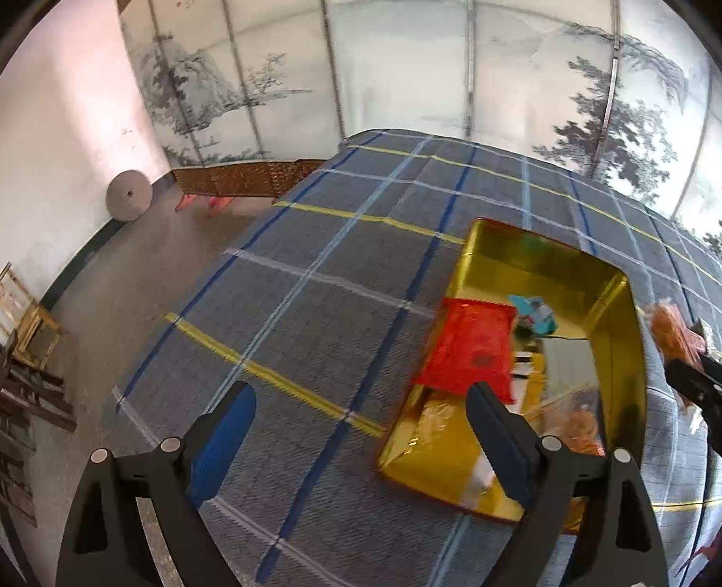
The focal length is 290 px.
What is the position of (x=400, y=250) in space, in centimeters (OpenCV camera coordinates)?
(4.3, -4.6, 30.2)

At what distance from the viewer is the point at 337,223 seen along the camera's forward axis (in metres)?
0.343

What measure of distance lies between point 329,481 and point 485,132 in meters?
1.107

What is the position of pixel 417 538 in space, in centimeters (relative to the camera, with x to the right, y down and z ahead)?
(3.6, 15.3, 12.8)

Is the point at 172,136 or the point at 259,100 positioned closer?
the point at 259,100

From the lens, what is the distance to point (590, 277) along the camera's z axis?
22.2 centimetres

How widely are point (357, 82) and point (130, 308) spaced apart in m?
1.576

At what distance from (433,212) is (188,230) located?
1.797 m

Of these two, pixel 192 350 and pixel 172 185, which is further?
pixel 172 185

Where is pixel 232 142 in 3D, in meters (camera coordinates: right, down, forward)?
(-0.692, -0.829, 1.290)

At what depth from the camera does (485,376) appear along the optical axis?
0.507 ft

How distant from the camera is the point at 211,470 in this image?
6.4 centimetres

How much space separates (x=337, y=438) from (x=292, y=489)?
4.9 centimetres

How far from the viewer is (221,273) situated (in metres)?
0.303

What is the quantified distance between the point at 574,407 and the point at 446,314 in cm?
11.7

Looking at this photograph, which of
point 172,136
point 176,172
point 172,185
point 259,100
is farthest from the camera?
point 172,185

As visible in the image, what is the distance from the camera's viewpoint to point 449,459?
5.26 inches

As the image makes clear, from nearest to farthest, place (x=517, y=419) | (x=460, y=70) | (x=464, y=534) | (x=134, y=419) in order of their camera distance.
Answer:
1. (x=517, y=419)
2. (x=464, y=534)
3. (x=134, y=419)
4. (x=460, y=70)

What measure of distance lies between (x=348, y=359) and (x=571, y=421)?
168mm

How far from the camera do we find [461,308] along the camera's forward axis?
0.724ft

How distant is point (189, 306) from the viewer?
275 mm

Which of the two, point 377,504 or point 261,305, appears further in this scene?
point 261,305

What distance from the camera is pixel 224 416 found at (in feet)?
0.259
